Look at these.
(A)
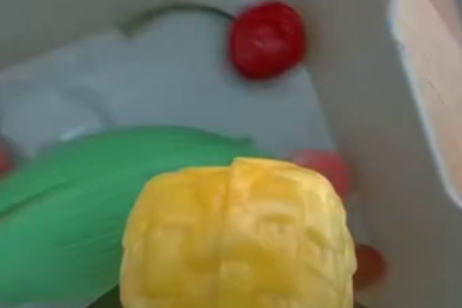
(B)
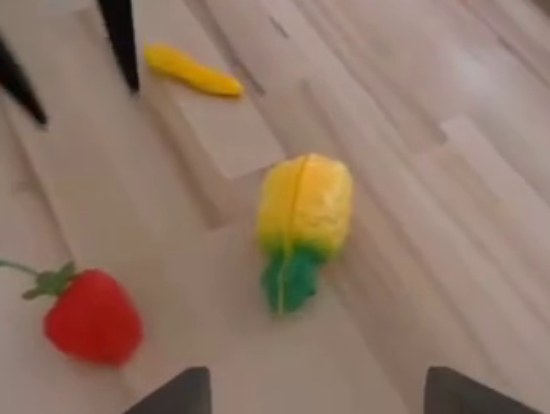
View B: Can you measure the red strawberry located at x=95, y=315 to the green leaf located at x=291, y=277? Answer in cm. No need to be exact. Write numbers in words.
nine centimetres

